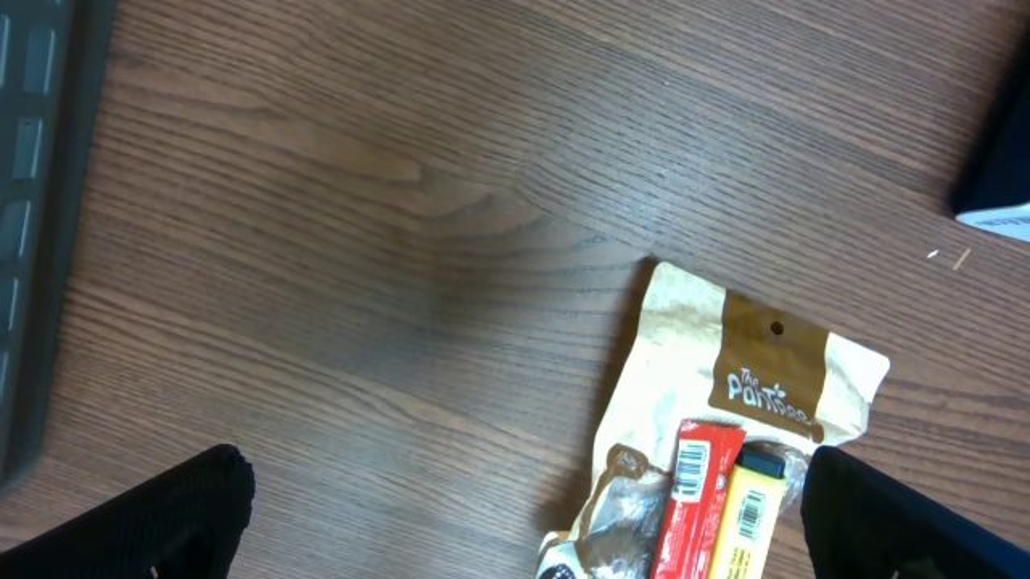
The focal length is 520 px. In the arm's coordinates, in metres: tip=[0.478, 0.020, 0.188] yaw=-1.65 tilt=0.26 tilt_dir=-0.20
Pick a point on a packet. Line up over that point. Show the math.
Packet: at (734, 364)
Where the gripper would land: (505, 283)
Offset right in the picture: about 0.116 m
Offset up in the picture: about -0.036 m
Picture right, in the arm's axes = (cos(yaw), sin(yaw)) = (cos(-1.65), sin(-1.65)) = (-0.079, -0.997)
Picture up, in the arm's axes = (-sin(yaw), cos(yaw)) = (0.997, -0.079)
Move = offset right * picture right + offset up * picture up = 0.116 * (-0.079, -0.997) + (-0.036) * (0.997, -0.079) = (-0.045, -0.113) m
Target = tip + move = (0.478, 0.020) + (-0.045, -0.113) = (0.433, -0.093) m
Distance to move = sqrt((-0.045)^2 + (-0.113)^2) = 0.122 m
Lined up before moving (within 0.02 m)? 0.122 >= 0.02, so no
